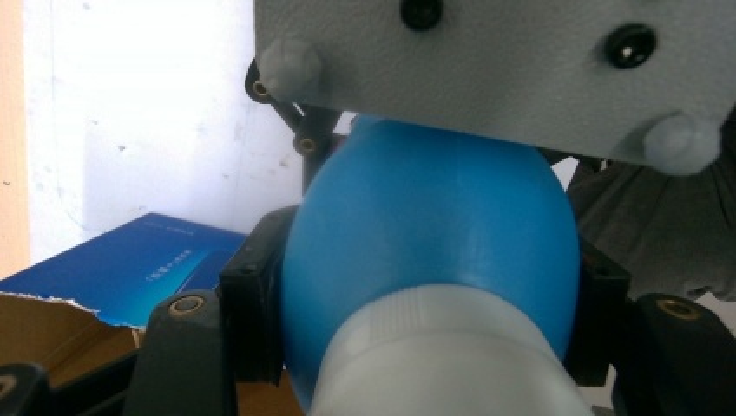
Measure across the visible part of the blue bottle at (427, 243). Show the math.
Physical size ≈ 6.0 cm
Edge pixels: (285, 272), (571, 214)
Size in pixels = √((571 − 285)² + (272 − 214)²) = 292 px
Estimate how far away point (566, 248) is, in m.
0.074
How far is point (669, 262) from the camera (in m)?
0.425
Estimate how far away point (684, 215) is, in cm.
41.8
